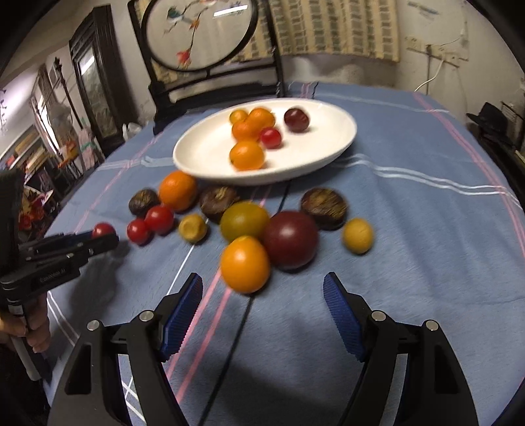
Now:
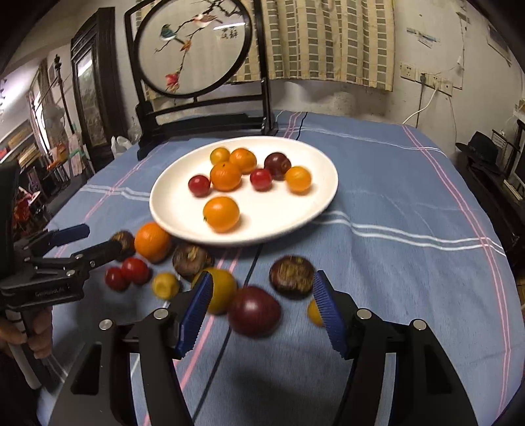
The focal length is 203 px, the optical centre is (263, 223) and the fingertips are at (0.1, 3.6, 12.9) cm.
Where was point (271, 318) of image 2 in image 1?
[308, 242]
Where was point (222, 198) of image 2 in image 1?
[247, 143]
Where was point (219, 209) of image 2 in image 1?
[245, 151]
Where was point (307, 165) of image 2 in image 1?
[325, 117]
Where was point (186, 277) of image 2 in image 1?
[214, 217]
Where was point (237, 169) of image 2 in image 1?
[257, 124]
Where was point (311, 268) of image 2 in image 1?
[342, 198]
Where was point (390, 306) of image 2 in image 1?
[422, 237]
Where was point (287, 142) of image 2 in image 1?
[303, 101]
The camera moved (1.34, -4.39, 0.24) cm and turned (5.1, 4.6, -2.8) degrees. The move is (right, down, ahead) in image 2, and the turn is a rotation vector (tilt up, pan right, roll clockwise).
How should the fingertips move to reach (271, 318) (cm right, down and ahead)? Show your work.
Match in image 1: (308, 242)
Lens distortion: too large to triangulate
Depth by eye ≈ 12.8 cm
Right of the camera ≈ 0.6 cm
Down from the camera ≈ 6.5 cm
From the fingertips = (right, down, depth) - fingertips = (0.6, 6.5, 12.8) - (0.1, 3.6, 12.9) = (0.5, 2.9, -0.1) cm
If I closed now, would that point be between the fingertips? no
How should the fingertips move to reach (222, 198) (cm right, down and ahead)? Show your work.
Match in image 1: (247, 143)
Lens distortion: too large to triangulate
Depth by eye ≈ 20.7 cm
Right of the camera = (x - centre x) * depth / focal length = (222 - 263) * 20.7 / 203 = -4.2 cm
Down from the camera = (y - centre y) * depth / focal length = (198 - 223) * 20.7 / 203 = -2.5 cm
From the fingertips = (right, down, depth) - fingertips = (-4.2, -2.5, 20.7) - (0.1, 3.6, 12.9) = (-4.3, -6.1, 7.8) cm
If I closed now, would that point be between the fingertips? no
